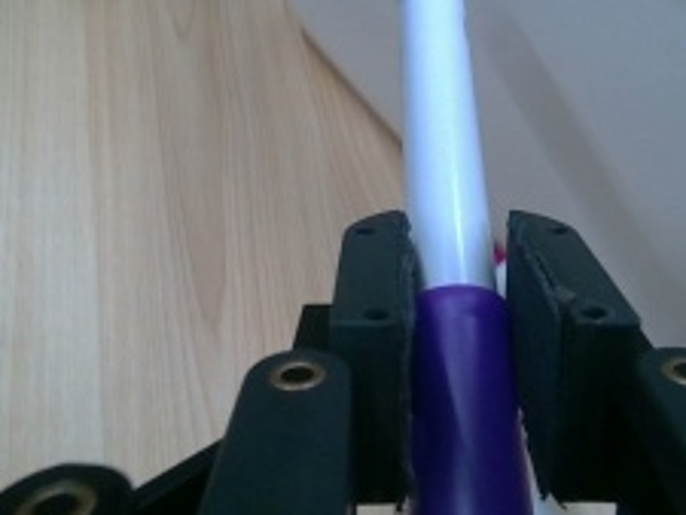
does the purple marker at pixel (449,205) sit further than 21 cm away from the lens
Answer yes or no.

No

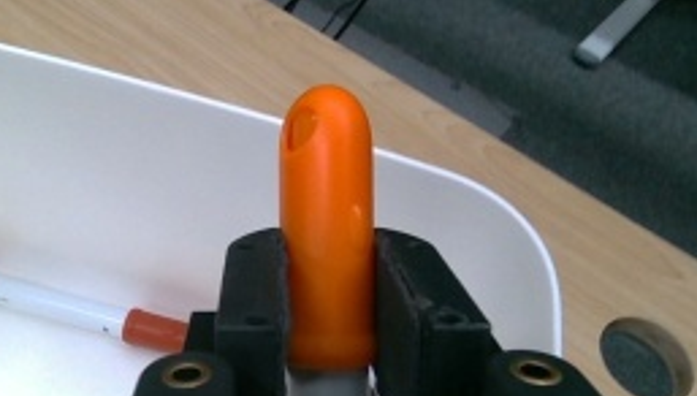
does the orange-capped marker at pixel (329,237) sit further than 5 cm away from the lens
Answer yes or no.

Yes

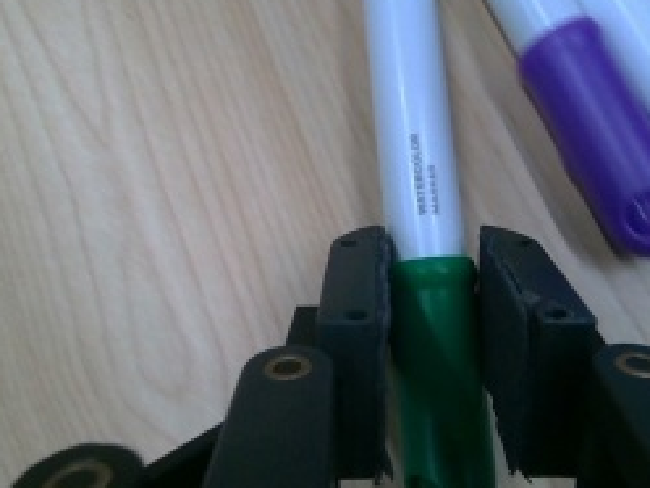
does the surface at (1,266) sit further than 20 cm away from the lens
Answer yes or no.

No

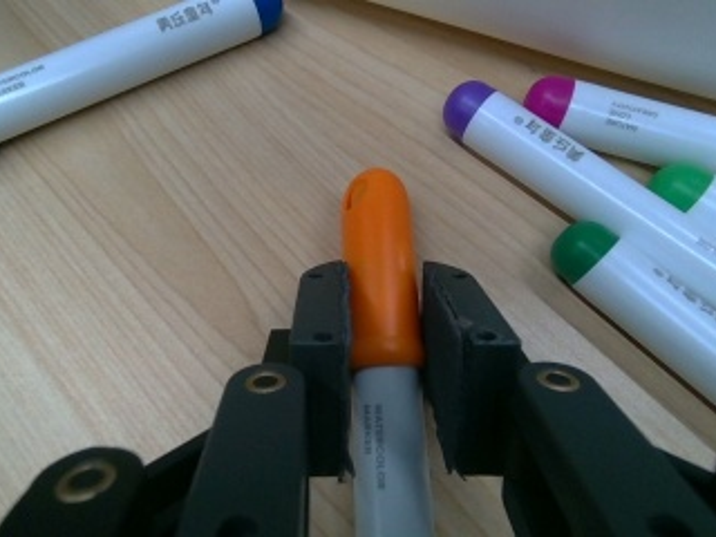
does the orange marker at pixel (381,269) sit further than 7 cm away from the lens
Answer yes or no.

Yes

